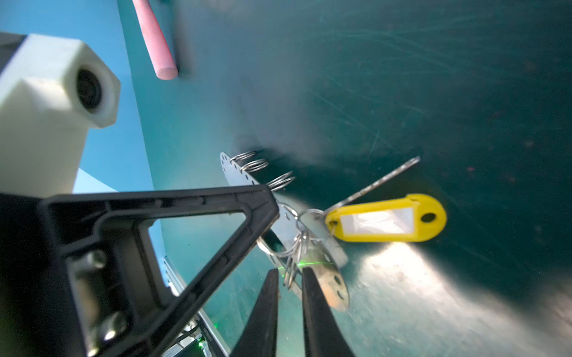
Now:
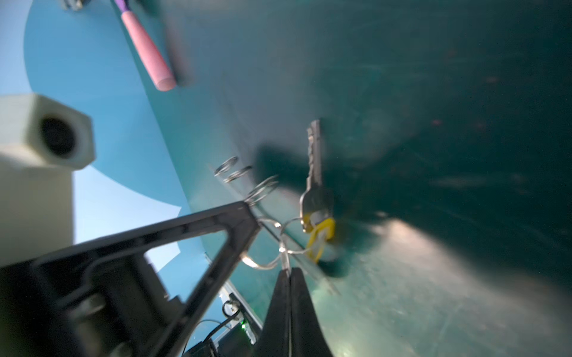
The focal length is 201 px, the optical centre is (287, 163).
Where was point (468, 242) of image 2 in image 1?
[481, 279]
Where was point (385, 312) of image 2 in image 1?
[382, 339]
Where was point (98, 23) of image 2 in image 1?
out of view
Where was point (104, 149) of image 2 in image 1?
hidden
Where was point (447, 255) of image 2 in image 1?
[458, 289]
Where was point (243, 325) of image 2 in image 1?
[200, 342]
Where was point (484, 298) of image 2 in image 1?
[489, 332]
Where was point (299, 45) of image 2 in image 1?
[339, 72]
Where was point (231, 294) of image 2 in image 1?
hidden
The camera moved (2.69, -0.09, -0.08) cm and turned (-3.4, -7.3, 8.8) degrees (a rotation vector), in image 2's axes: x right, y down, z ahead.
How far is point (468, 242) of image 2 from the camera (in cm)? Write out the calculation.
Same point in image 1: (481, 279)
Lens distortion: small, but non-square pixels can throw off triangulation
Estimated depth ≈ 7.0 cm
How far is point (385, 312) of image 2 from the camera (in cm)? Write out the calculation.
Same point in image 1: (382, 339)
Lens distortion: small, but non-square pixels can throw off triangulation
Estimated depth ≈ 11.2 cm
